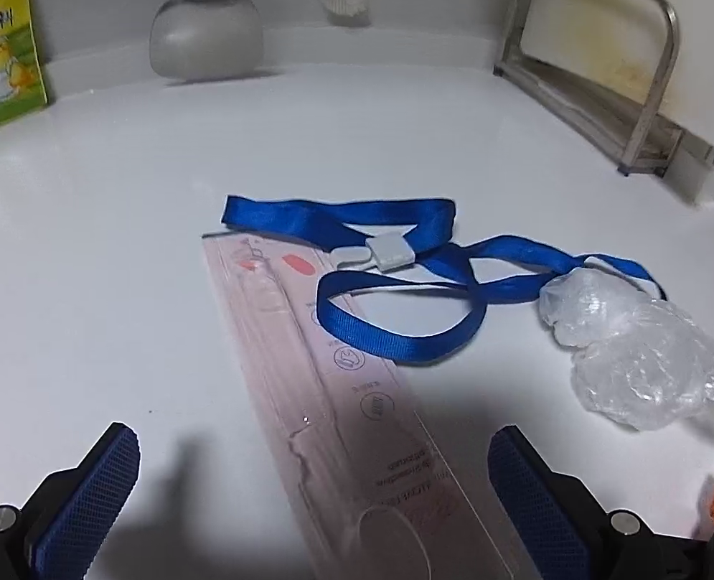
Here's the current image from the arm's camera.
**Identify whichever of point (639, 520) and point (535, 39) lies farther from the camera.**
point (535, 39)

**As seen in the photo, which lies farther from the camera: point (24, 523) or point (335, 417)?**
point (335, 417)

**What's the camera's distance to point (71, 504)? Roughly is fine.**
0.06 m

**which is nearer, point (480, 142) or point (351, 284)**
point (351, 284)

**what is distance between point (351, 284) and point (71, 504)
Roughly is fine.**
0.14 m

